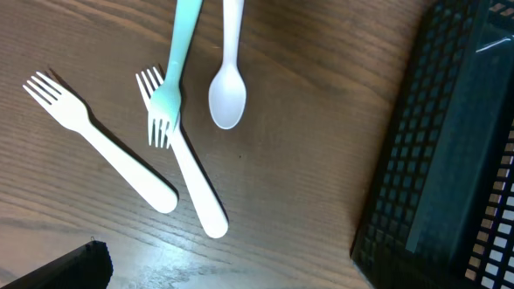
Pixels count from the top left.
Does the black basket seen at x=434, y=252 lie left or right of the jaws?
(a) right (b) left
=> a
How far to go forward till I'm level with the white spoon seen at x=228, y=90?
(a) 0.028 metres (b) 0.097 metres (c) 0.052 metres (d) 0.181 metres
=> d
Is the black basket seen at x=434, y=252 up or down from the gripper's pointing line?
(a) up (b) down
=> b
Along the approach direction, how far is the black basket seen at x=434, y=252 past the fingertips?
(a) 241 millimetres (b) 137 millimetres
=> b
